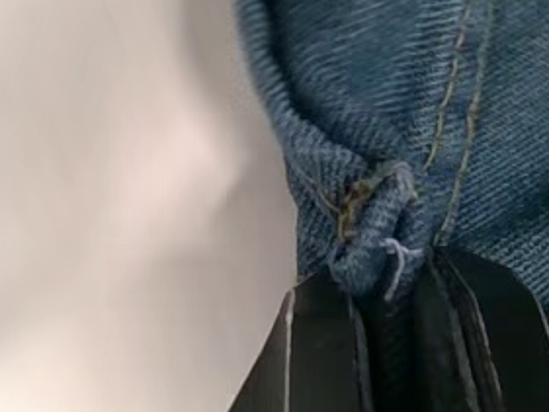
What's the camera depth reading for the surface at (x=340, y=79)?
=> Approx. 3.5 inches
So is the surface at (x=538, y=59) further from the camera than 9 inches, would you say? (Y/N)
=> N
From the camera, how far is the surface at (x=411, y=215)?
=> Approx. 3.2 inches
